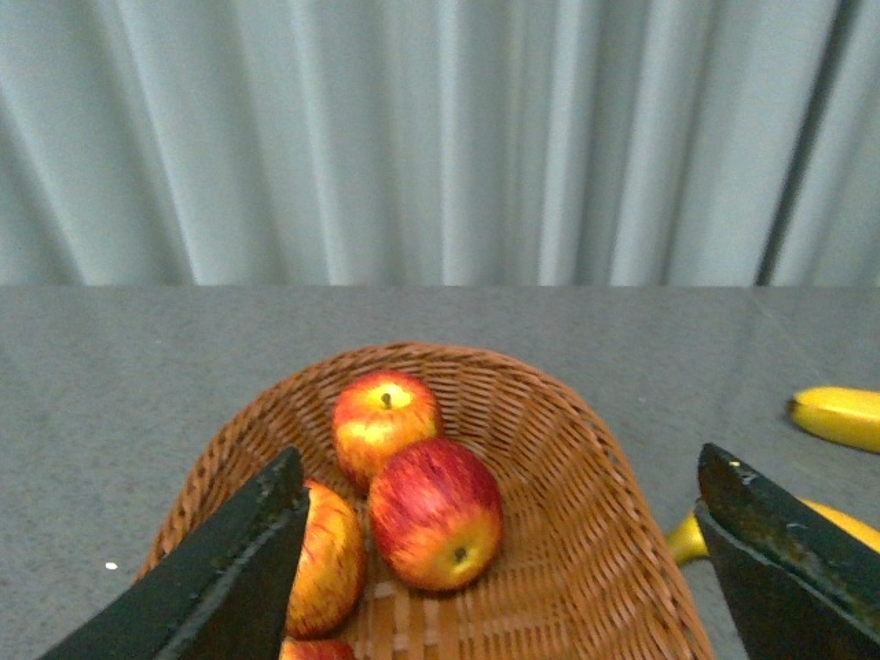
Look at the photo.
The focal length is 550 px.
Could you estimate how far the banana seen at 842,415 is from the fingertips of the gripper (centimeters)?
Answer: 39.6 cm
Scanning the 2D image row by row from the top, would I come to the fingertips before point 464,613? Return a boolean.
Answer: True
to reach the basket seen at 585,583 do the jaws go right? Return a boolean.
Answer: True
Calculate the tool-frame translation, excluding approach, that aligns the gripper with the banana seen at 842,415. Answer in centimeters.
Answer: Right by 27.6 cm, down by 17.0 cm
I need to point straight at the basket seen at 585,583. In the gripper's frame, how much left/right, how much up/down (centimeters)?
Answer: Right by 6.6 cm, down by 18.0 cm
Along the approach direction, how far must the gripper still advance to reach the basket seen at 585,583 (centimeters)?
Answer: 10.2 cm
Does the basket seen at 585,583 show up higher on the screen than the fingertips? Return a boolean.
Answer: False
